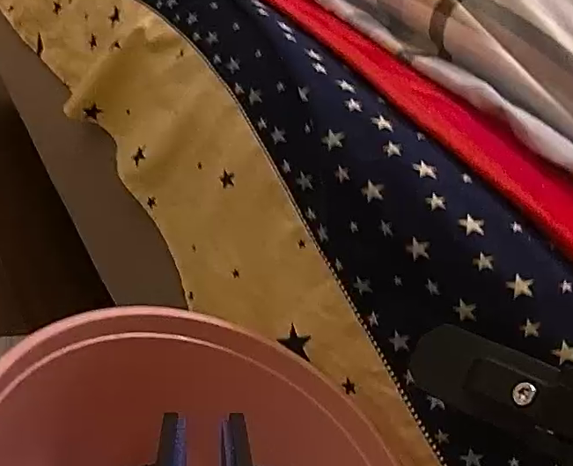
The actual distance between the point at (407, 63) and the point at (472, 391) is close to 13.3 in.
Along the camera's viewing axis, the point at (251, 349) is 13.0 in out.
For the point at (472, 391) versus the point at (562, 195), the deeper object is the point at (562, 195).
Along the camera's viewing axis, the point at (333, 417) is 12.8 in out.
